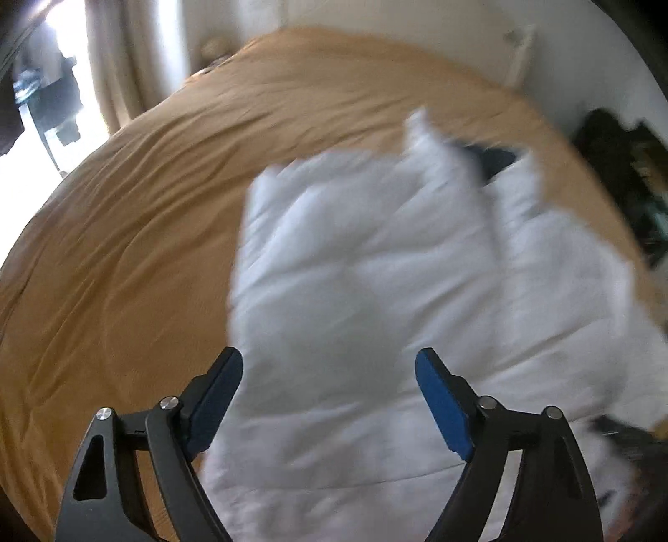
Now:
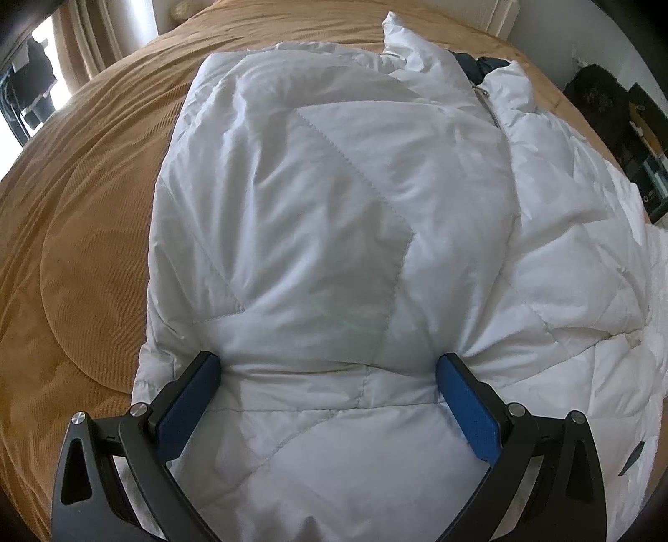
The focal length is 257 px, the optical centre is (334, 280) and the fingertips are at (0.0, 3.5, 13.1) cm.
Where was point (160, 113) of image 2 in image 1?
[209, 210]
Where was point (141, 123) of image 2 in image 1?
[191, 216]
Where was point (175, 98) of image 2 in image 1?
[222, 194]
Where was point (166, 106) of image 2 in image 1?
[214, 203]
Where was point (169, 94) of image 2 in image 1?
[215, 189]
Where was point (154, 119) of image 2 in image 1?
[204, 216]
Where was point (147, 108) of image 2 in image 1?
[195, 198]
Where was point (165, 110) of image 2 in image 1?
[214, 208]
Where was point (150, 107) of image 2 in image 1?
[197, 198]
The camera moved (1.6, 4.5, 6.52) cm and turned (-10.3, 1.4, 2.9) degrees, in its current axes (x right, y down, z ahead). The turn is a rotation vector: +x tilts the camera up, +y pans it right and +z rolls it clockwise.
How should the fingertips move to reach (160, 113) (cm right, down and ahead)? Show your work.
In image 1: (209, 210)
Lens distortion: too large to triangulate
Depth ≈ 15.2 cm
Right of the camera ≈ -15.5 cm
Down from the camera ≈ -15.0 cm
Offset = (right, down, depth) − fingertips = (-15.5, -15.0, 15.2) − (0.0, 3.5, 13.1) = (-15.5, -18.5, 2.1) cm
Between the fingers? no
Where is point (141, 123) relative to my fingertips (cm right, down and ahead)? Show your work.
In image 1: (191, 216)
Lens distortion: too large to triangulate
Depth ≈ 14.6 cm
Right of the camera ≈ -17.2 cm
Down from the camera ≈ -14.0 cm
Offset = (right, down, depth) − fingertips = (-17.2, -14.0, 14.6) − (0.0, 3.5, 13.1) = (-17.2, -17.5, 1.5) cm
Between the fingers? no
